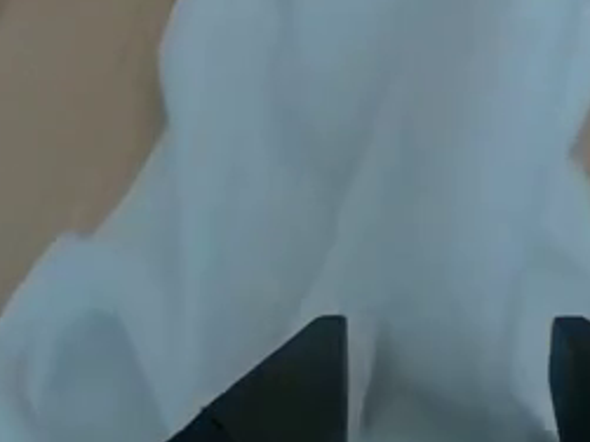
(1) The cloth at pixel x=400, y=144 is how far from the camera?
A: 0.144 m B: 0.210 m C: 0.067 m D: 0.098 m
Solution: A
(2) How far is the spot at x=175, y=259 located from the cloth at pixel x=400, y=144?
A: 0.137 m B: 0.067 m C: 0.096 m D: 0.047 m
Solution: D
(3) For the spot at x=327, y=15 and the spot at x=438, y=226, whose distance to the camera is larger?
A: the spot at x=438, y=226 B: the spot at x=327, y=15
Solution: B
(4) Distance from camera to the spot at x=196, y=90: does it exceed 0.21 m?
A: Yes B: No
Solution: B
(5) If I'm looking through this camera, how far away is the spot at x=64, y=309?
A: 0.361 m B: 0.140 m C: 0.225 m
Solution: B
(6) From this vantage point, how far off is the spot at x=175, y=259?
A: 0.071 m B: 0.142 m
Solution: B
